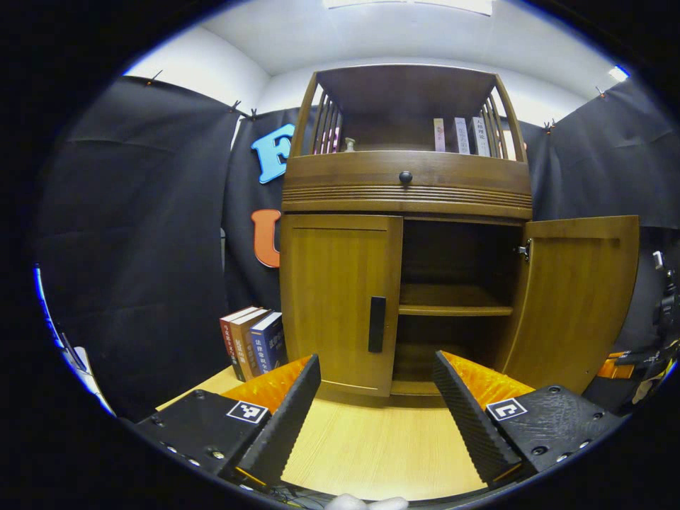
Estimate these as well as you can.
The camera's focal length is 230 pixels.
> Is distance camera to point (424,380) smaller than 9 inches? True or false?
false
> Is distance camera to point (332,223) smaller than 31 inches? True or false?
true
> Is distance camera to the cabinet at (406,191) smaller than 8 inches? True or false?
false
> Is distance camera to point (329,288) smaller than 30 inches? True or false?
true
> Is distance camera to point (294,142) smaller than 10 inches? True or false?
false
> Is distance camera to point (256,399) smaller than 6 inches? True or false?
true
